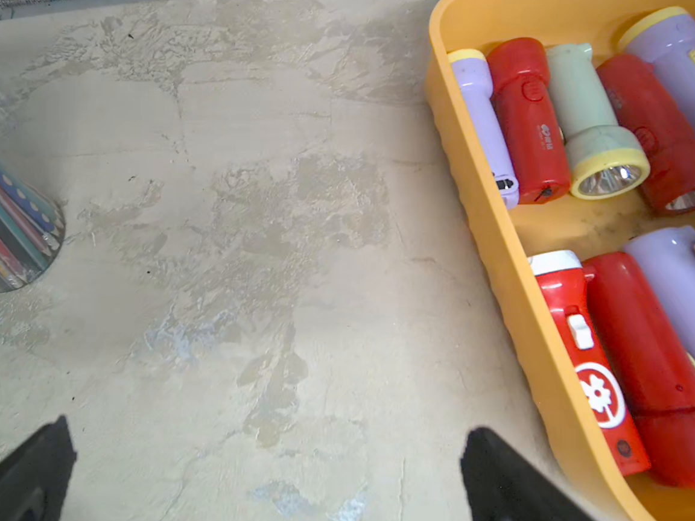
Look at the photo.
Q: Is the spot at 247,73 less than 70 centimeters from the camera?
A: yes
